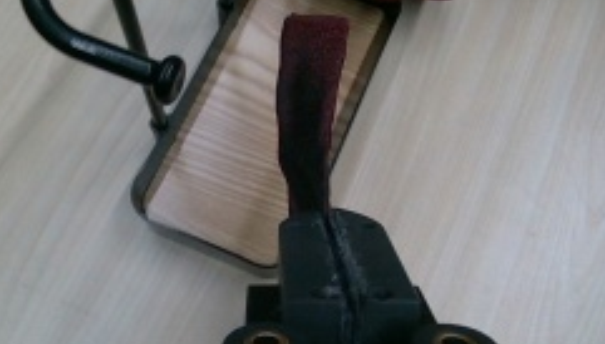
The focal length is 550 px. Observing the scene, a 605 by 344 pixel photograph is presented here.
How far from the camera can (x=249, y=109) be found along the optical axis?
34.3 cm

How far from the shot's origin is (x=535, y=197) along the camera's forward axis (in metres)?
0.342

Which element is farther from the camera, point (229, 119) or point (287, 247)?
point (229, 119)

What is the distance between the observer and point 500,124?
360mm

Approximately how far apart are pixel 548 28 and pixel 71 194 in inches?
13.18

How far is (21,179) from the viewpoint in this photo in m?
0.325

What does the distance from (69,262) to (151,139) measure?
0.296 feet

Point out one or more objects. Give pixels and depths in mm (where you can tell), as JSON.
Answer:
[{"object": "tray", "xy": [224, 177], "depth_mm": 325}, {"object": "dark red strap", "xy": [307, 109]}]

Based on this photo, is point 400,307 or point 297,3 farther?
point 297,3

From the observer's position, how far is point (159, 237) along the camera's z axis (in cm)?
31.7

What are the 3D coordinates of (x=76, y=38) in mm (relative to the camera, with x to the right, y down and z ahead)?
(-60, -35, 145)

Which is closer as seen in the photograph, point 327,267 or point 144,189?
point 327,267

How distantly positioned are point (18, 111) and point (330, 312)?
0.324 m

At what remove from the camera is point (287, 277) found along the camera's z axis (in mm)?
91

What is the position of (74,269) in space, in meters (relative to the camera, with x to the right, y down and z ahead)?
(-0.132, 0.057, 0.306)

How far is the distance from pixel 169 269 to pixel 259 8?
0.597 ft

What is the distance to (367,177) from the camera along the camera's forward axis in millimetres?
340

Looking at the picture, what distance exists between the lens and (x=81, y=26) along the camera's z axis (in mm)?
371
